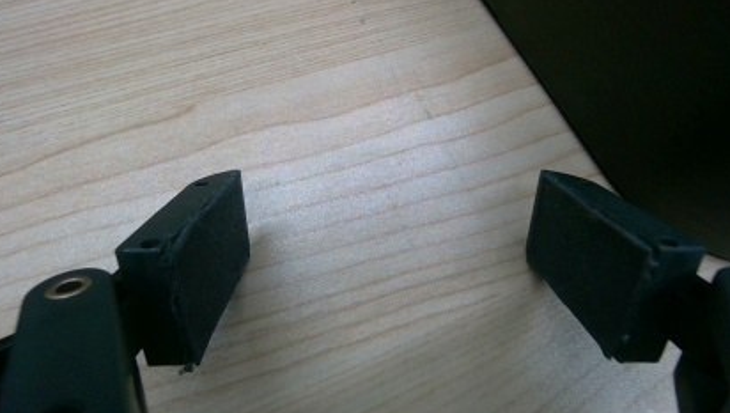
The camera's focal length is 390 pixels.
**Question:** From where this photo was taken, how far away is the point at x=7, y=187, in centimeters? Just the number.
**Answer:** 10.9

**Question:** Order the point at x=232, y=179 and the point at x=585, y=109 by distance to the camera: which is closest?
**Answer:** point at x=232, y=179

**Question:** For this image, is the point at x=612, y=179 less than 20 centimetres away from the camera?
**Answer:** yes

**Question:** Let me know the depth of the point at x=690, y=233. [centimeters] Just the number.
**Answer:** 9.9

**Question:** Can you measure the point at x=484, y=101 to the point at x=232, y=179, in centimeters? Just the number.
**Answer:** 8.3

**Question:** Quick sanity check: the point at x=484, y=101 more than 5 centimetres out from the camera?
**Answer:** yes

